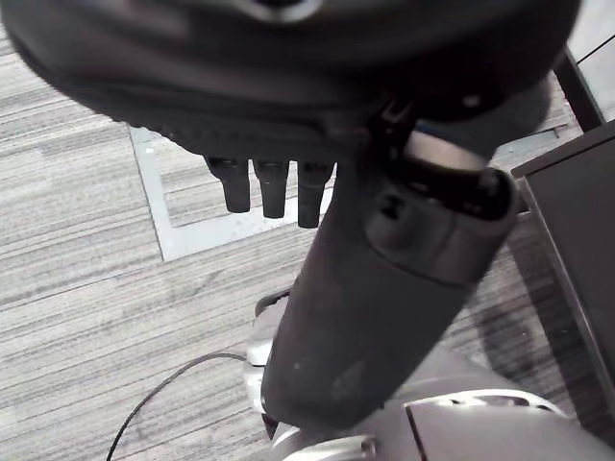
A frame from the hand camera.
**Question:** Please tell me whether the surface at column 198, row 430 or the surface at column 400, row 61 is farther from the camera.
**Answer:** the surface at column 198, row 430

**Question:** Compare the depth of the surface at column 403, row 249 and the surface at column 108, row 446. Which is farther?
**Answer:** the surface at column 108, row 446

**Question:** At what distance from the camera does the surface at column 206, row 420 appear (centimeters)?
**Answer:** 55.8 cm

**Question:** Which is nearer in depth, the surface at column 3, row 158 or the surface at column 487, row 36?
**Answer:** the surface at column 487, row 36

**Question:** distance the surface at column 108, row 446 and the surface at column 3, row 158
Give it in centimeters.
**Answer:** 61.5 cm

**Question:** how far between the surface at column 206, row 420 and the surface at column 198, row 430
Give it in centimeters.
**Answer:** 2.3 cm

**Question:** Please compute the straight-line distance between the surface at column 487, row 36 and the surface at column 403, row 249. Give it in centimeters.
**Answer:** 3.9 cm

